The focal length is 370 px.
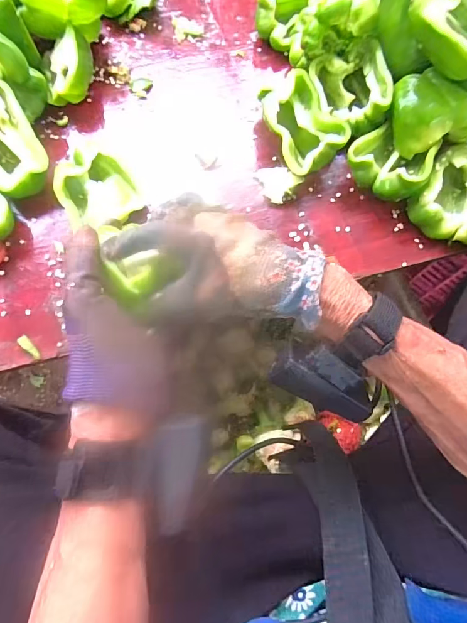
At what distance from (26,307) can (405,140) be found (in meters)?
0.413

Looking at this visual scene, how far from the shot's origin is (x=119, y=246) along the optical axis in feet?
0.899

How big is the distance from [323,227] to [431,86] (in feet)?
0.551

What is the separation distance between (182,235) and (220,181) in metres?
0.186

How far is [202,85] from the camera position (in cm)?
44.8

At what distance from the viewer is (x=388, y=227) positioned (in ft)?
1.294

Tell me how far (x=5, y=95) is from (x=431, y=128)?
418mm

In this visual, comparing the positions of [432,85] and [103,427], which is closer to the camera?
[103,427]

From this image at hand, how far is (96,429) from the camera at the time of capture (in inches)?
9.60

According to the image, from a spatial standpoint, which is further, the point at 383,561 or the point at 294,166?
the point at 294,166

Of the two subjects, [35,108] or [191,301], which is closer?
[191,301]

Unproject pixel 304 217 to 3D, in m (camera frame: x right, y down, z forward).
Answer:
(0.076, -0.100, 0.396)

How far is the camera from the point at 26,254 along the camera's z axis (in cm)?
37.8

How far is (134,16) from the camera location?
469mm

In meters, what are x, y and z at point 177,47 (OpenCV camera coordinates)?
(-0.070, -0.330, 0.465)

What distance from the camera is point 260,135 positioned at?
1.386 ft

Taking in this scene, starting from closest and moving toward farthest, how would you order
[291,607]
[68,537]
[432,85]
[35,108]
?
[68,537] → [291,607] → [432,85] → [35,108]

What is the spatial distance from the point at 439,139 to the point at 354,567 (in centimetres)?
38.3

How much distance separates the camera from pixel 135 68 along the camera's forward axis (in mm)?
450

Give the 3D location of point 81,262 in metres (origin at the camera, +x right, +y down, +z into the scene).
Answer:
(-0.109, -0.035, 0.266)

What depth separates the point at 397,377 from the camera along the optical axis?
241mm

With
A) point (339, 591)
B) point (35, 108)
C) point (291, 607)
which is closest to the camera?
point (339, 591)

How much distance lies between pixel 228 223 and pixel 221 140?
0.221 metres
